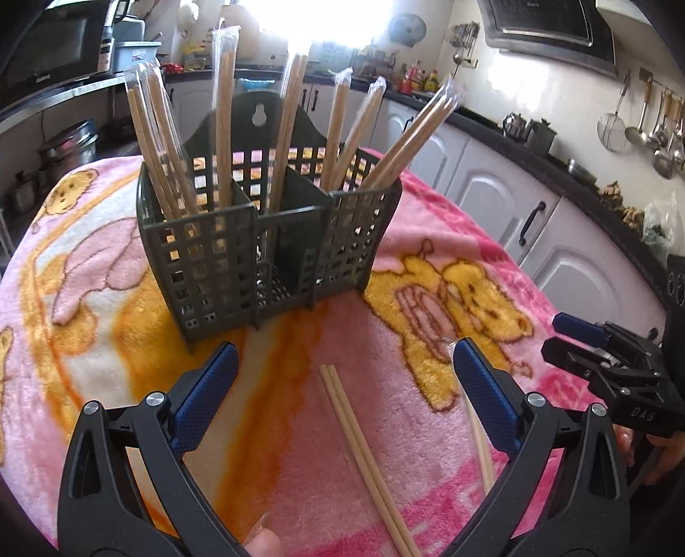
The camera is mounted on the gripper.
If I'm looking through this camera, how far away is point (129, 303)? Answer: Roughly 7 inches
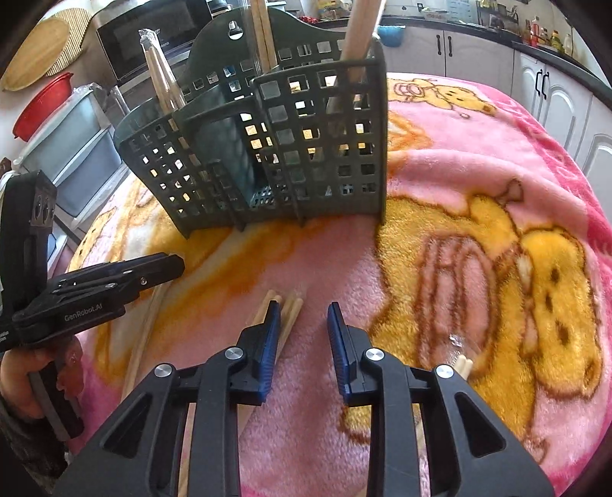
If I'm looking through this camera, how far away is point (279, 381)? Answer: Roughly 4 inches
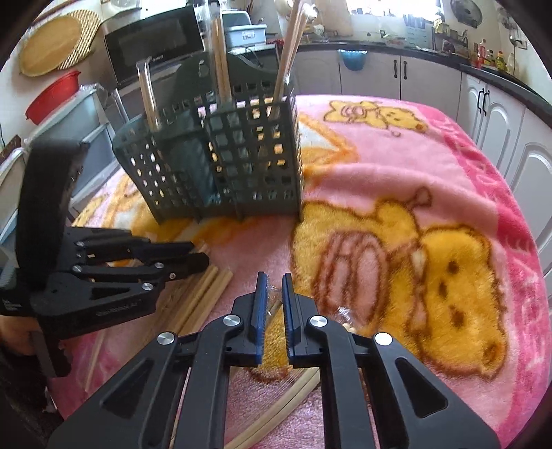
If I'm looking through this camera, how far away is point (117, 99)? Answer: Roughly 20 inches
